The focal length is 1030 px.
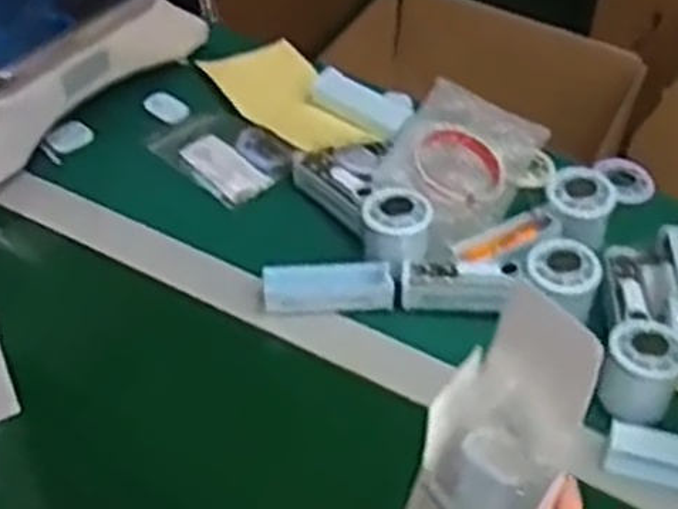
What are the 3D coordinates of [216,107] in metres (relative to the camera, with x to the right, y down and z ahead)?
(-0.120, -0.146, 1.027)

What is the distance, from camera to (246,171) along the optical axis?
3.051 feet

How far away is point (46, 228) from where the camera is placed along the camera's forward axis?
0.899 m

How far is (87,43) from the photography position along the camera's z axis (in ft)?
3.001

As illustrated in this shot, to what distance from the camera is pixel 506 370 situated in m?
0.545

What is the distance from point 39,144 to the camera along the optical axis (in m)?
0.917

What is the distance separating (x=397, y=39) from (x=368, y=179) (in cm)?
74.0

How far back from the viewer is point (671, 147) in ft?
5.873

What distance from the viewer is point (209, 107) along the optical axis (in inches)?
40.52

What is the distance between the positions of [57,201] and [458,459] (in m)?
0.483

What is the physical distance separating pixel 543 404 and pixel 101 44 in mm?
586

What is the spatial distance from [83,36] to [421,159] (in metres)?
0.315

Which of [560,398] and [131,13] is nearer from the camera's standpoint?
[560,398]

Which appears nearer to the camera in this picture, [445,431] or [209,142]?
[445,431]

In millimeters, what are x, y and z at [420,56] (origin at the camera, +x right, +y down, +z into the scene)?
(126, -309, 1600)

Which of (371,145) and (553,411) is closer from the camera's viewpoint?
(553,411)

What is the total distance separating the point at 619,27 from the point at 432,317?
137.1cm

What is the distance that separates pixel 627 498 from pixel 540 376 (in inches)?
10.81

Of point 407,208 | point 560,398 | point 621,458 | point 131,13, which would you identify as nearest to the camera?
point 560,398

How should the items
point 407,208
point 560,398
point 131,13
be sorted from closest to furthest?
1. point 560,398
2. point 407,208
3. point 131,13

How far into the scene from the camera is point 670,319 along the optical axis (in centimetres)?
78.5

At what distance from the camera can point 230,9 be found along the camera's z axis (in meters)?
2.292

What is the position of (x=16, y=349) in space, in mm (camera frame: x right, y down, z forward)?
(-281, 82, 918)
